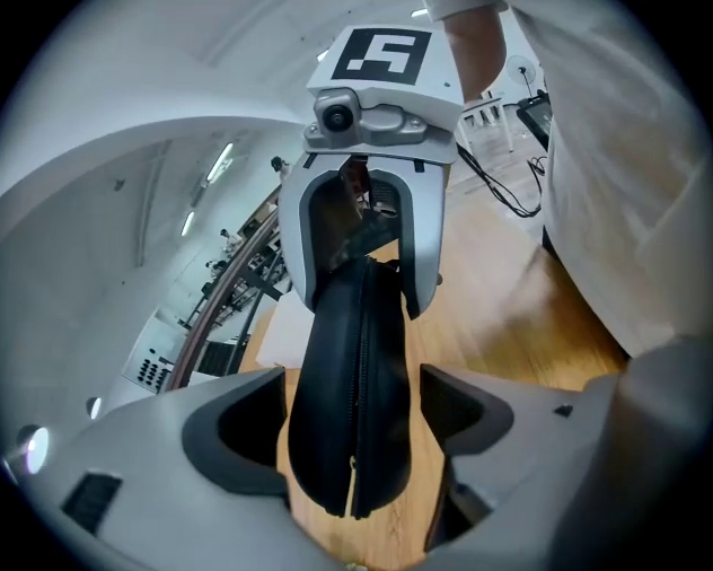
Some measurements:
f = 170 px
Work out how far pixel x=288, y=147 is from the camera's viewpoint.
3181 millimetres.
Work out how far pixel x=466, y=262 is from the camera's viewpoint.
315 millimetres.
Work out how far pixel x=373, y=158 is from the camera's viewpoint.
94 millimetres.
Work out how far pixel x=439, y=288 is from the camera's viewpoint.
320 millimetres.
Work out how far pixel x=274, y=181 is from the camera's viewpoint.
3619 millimetres.
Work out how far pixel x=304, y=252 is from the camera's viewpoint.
107 millimetres.
